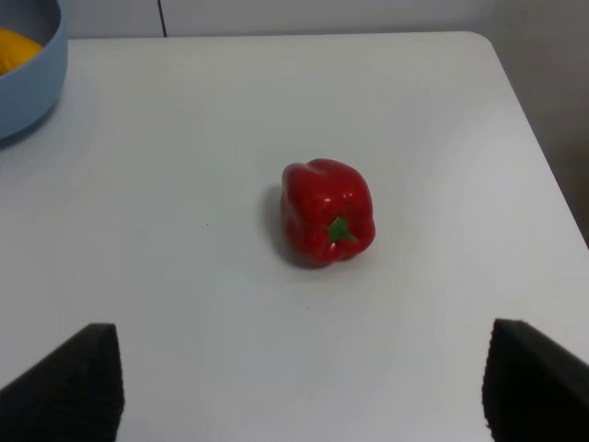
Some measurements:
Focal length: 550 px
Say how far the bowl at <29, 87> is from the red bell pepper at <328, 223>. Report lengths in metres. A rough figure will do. Approximately 0.29 metres
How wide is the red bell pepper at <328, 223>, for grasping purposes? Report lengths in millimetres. Approximately 75 millimetres
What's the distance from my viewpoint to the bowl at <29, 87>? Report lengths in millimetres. Approximately 489 millimetres
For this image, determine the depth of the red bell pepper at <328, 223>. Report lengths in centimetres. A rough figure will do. Approximately 44 centimetres
